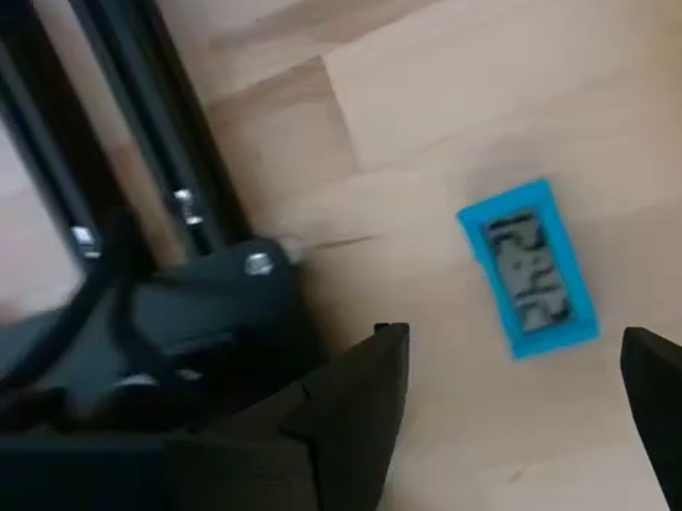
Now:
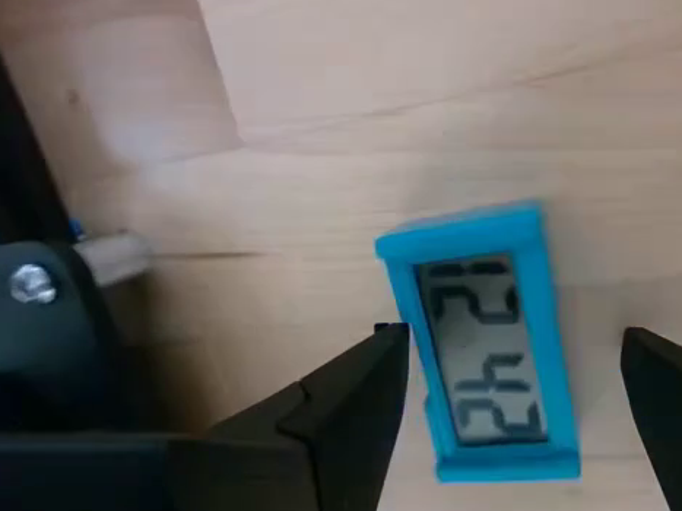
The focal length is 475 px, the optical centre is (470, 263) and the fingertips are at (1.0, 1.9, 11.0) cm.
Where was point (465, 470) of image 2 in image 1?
[529, 347]
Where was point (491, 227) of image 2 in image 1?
[522, 194]
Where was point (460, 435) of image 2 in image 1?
[523, 327]
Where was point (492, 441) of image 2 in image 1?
[543, 326]
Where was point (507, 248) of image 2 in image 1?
[533, 206]
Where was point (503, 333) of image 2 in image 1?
[539, 256]
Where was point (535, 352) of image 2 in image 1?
[559, 265]
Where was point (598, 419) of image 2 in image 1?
[605, 298]
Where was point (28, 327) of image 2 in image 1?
[254, 292]
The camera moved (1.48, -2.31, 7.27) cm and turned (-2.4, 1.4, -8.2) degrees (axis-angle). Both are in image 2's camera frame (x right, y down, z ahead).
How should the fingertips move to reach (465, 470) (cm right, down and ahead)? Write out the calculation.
Match in image 1: (529, 347)
Lens distortion: small
With the camera's turn undone = (529, 347) rotated by (2.4, -1.4, 8.2) degrees = (506, 333)
Disparity in y = 333 - 470 = -137 px
Pixels from centre = 333 - 263 = 70 px
Depth = (focal length * move down - pixels from centre * move ahead) / disparity = (475 * (-2.31) - 70 * 7.27) / (-137) = (-1097.25 - 508.9) / (-137) = -1606.15 / (-137) = 11.7 cm
Right of the camera = (x - centre x) * depth / focal length = (465 - 470) * 11.7 / 475 = -0.1 cm
Down from the camera = (y - centre y) * depth / focal length = (470 - 263) * 11.7 / 475 = 5.1 cm
From the fingertips = (right, down, depth) - fingertips = (-0.1, 5.1, 11.7) - (1.0, 1.9, 11.0) = (-1.1, 3.2, 0.7) cm
Between the fingers? no
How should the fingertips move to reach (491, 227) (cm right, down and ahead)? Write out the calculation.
Match in image 1: (522, 194)
Lens distortion: small
With the camera's turn undone = (522, 194) rotated by (2.4, -1.4, 8.2) degrees = (521, 181)
Disparity in y = 181 - 227 = -46 px
Pixels from centre = 181 - 263 = -82 px
Depth = (focal length * move down - pixels from centre * move ahead) / disparity = (475 * (-2.31) - (-82) * 7.27) / (-46) = (-1097.25 - (-596.14)) / (-46) = -501.11 / (-46) = 10.9 cm
Right of the camera = (x - centre x) * depth / focal length = (491 - 470) * 10.9 / 475 = 0.5 cm
Down from the camera = (y - centre y) * depth / focal length = (227 - 263) * 10.9 / 475 = -0.8 cm
From the fingertips = (right, down, depth) - fingertips = (0.5, -0.8, 10.9) - (1.0, 1.9, 11.0) = (-0.5, -2.7, -0.1) cm
Between the fingers? no
